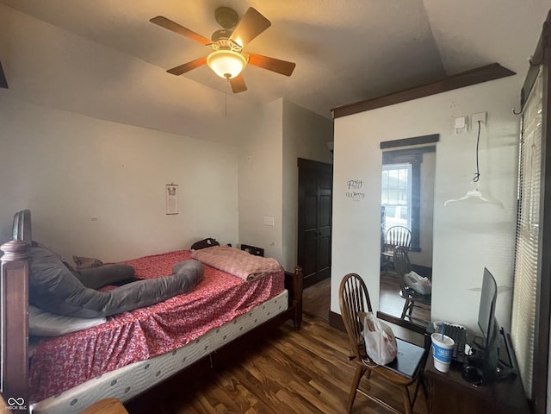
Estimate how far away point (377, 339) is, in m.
1.51
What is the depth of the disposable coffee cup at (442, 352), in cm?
127.7
